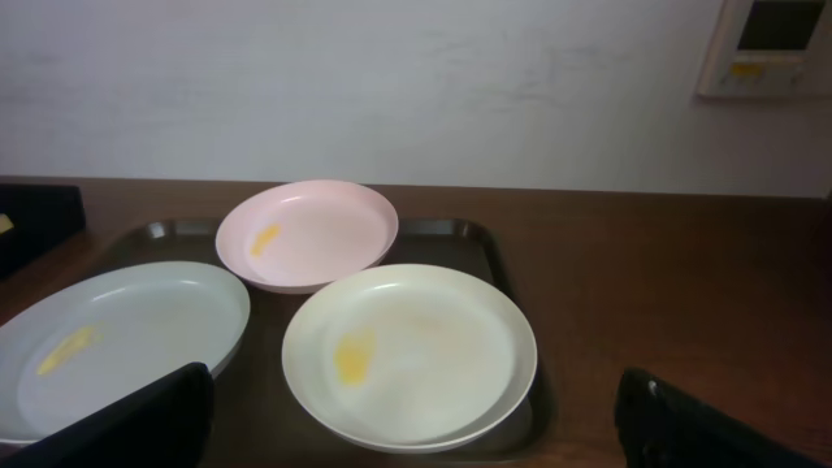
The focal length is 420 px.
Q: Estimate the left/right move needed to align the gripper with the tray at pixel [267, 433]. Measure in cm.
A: 9 to the left
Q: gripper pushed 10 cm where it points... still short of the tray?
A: Yes.
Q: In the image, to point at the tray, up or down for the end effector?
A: down
